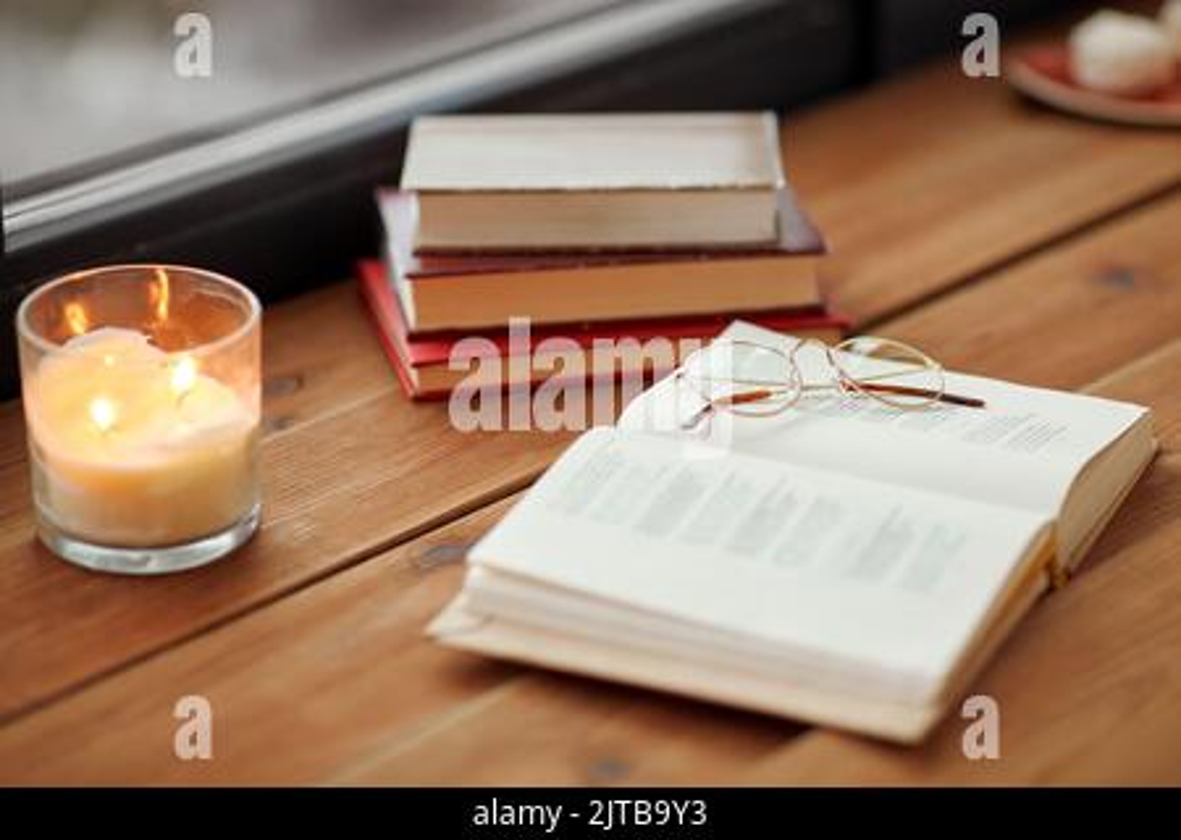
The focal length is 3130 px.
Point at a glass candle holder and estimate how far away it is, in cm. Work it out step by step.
Position in the image: (143, 416)
Edge pixels: (135, 266), (150, 573)
Size in pixels = √((150 - 135)² + (573 - 266)²) = 307 px
Actual size ≈ 11.2 cm
Depth = focal length × actual size / size in pixels = 3130 × 11.2 / 307 = 114.2 cm
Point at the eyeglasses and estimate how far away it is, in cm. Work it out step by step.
Position in the image: (786, 384)
Edge pixels: (678, 379), (982, 400)
Size in pixels = √((982 - 678)² + (400 - 379)²) = 305 px
Actual size ≈ 12.0 cm
Depth = focal length × actual size / size in pixels = 3130 × 12.0 / 305 = 123.1 cm
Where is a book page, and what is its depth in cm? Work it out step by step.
Position in the image: (765, 549)
Edge pixels: (513, 513), (995, 591)
Size in pixels = √((995 - 513)² + (591 - 513)²) = 488 px
Actual size ≈ 17.3 cm
Depth = focal length × actual size / size in pixels = 3130 × 17.3 / 488 = 111.0 cm
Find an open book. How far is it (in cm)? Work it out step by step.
Position in the image: (804, 549)
Edge pixels: (431, 628), (1135, 481)
Size in pixels = √((1135 - 431)² + (628 - 481)²) = 719 px
Actual size ≈ 25.5 cm
Depth = focal length × actual size / size in pixels = 3130 × 25.5 / 719 = 111.0 cm
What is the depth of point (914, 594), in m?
1.09
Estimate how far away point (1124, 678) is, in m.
1.10
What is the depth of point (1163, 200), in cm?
149.2
